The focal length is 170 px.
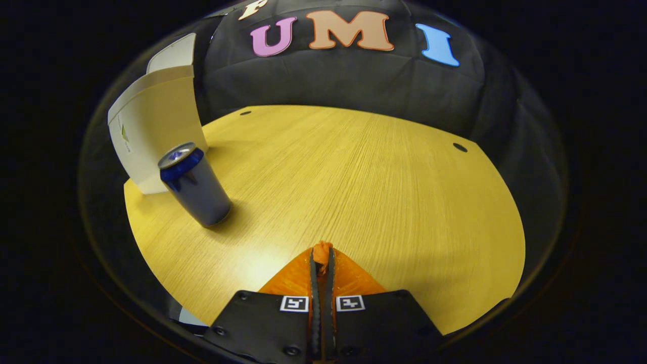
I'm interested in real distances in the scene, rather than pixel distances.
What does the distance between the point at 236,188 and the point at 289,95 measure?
0.748 meters

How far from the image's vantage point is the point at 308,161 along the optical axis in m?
0.311

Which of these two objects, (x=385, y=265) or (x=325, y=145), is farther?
(x=325, y=145)

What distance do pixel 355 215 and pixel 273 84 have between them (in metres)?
0.904

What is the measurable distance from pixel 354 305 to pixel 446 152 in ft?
1.682

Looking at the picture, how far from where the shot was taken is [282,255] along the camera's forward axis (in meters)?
0.173

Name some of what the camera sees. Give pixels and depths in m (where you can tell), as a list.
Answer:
- orange crumpled paper (322, 247)
- bin (151, 131)
- wooden desktop (354, 177): 0.273 m
- upright blue pop can (194, 184): 0.148 m

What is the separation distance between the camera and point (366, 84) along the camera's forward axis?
0.551 meters

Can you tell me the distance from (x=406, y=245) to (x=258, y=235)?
7.21 inches

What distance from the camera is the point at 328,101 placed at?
686 mm

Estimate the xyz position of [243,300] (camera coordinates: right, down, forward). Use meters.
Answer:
(-0.039, 0.060, 0.064)

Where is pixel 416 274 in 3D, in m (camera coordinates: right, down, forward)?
(0.112, 0.100, 0.147)

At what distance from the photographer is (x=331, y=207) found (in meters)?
0.226

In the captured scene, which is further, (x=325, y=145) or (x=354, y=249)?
(x=325, y=145)

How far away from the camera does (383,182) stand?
26.3cm

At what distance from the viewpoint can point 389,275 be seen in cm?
15.1

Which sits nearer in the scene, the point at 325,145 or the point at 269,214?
the point at 269,214

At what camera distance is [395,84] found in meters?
0.495
